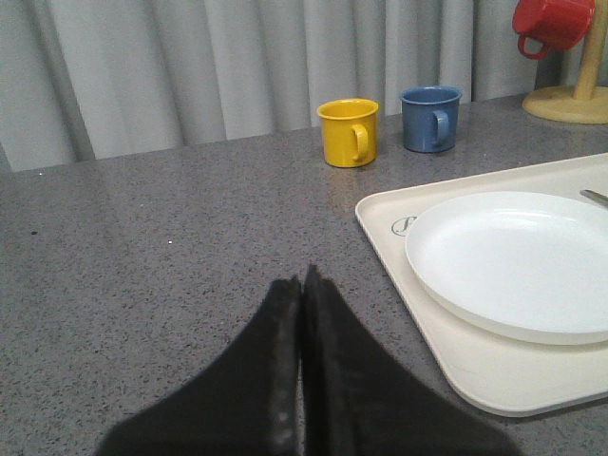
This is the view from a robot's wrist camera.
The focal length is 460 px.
### For this image, determine the depth of pixel (426, 228). Give it in centimeters. No need to be exact.
42 centimetres

### What's the distance from my viewpoint to pixel (225, 354) (centimeters)? No need to be exact.
8 centimetres

### Estimate the camera's range to pixel (270, 51). Give it in centimeters. No need to be exact.
70 centimetres

### Distance of pixel (129, 345) from the lens (centimeters)? No need to be exact.
35 centimetres

### How far from pixel (426, 228) is pixel (527, 146) (centimeters)? No need to be exact.
26 centimetres

### From this vantage point, how far off is pixel (366, 75) (centimeters)? No need to be exact.
75 centimetres

### Which is closest to the camera between pixel (527, 146) and pixel (277, 121)?
pixel (527, 146)

